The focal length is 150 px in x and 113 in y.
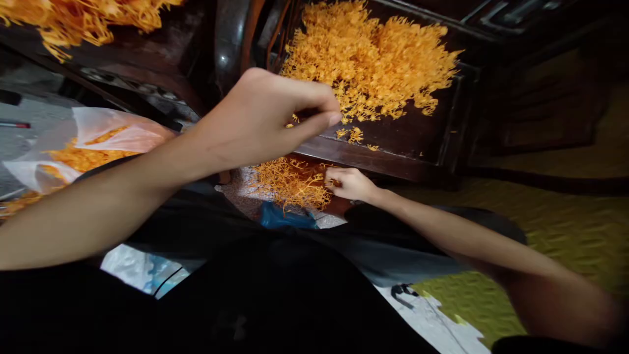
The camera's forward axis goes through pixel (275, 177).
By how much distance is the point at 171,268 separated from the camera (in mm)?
396

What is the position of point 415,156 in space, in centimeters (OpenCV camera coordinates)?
(38.2, -7.5, 42.1)

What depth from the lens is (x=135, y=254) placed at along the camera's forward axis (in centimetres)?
36.0

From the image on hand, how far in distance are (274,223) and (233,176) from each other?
32.6 cm

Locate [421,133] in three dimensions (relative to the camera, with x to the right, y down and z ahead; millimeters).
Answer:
(408, -158, 428)

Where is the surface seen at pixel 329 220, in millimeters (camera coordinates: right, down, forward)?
(258, 271, 733)

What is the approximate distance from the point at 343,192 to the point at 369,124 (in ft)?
0.854

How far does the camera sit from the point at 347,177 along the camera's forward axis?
0.313 m

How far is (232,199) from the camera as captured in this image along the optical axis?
0.690 metres

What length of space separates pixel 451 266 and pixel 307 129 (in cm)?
45.9

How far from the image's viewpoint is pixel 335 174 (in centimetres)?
32.1

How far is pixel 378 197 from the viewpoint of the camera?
0.310 metres

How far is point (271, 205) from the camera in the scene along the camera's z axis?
63.0 centimetres

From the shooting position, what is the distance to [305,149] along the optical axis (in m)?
0.390

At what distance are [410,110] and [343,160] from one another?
27.4 cm

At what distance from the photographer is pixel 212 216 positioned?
0.939 ft

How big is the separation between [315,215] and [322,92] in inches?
27.51
